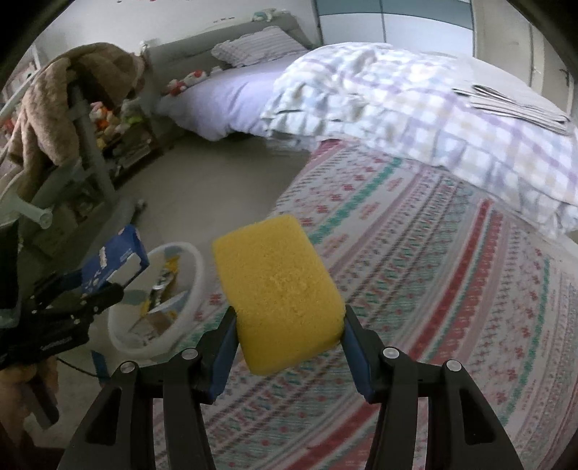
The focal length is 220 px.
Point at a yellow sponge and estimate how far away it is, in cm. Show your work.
Location: (284, 296)
Opposite edges: (234, 308), (329, 276)
Apparent span = sqrt((329 - 234)**2 + (308 - 276)**2) = 100 px
True span ~ 5.3 cm
Depth = focal length * true span / apparent span = 220 * 5.3 / 100 = 11.7 cm
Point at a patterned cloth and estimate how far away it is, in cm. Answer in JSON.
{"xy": [390, 98], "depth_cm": 26.9}
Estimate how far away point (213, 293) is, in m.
0.234
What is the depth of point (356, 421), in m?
0.142
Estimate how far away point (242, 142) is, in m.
1.098
